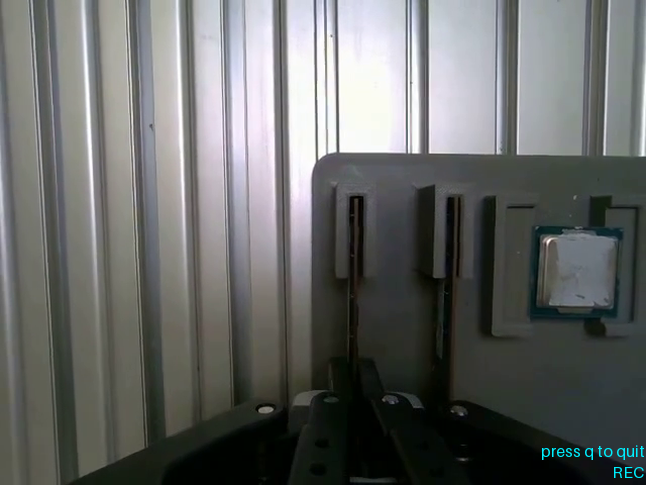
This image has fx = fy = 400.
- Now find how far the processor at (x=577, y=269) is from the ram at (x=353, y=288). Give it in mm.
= 90
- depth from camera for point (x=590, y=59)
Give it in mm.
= 172
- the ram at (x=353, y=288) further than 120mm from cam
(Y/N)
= Y
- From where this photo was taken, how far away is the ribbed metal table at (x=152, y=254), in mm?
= 174
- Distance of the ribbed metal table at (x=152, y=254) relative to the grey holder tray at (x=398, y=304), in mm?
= 109
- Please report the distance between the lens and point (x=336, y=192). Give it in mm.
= 159
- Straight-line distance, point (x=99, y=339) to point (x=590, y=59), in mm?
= 248
